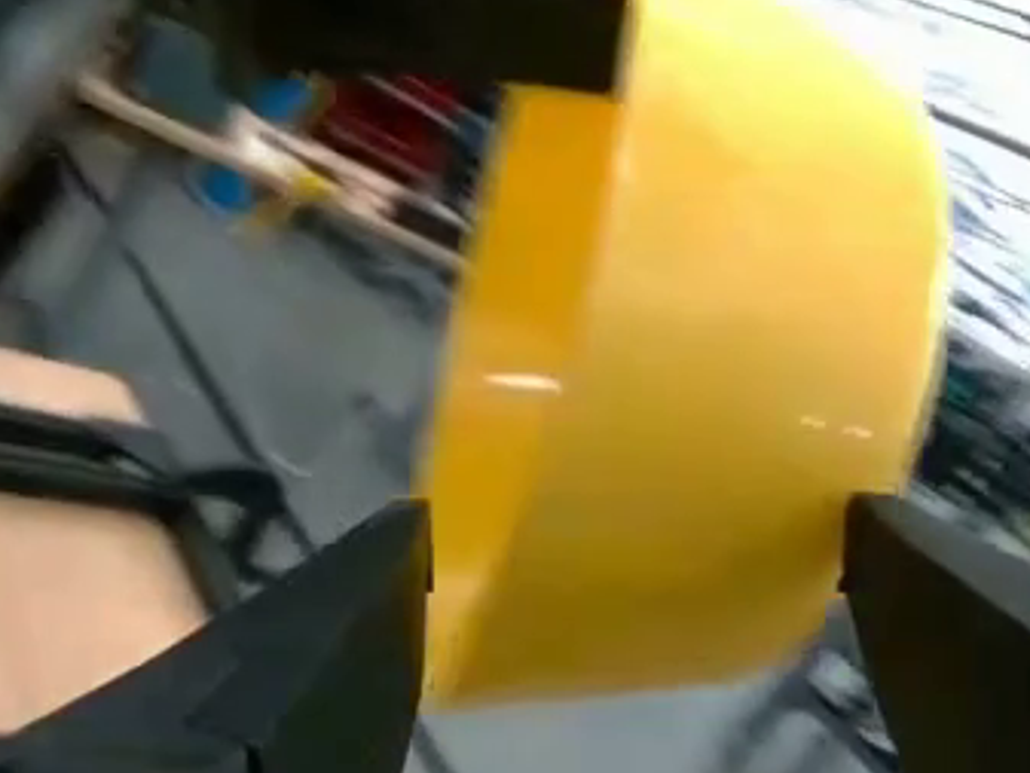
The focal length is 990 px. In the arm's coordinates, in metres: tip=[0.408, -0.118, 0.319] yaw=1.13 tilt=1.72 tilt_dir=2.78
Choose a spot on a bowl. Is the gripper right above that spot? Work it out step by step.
Bowl: at (701, 297)
Going straight down, the gripper lands at: (631, 536)
Error right in the picture: about -0.006 m (measured parallel to the ground, though from here the point appears right of the landing spot)
Error up in the picture: about 0.001 m
Picture right, in the arm's axes = (cos(yaw), sin(yaw)) = (cos(1.13), sin(1.13)) = (0.427, 0.904)
Picture up, in the arm's axes = (-sin(yaw), cos(yaw)) = (-0.904, 0.427)
Move = error right * picture right + error up * picture up = -0.006 * (0.427, 0.904) + 0.001 * (-0.904, 0.427) = (-0.003, -0.005) m
New position = tip + move = (0.408, -0.118) + (-0.003, -0.005) = (0.405, -0.123) m
Distance to move = sqrt((-0.003)^2 + (-0.005)^2) = 0.006 m
Lined up (within 0.02 m)? 0.006 < 0.02, so yes
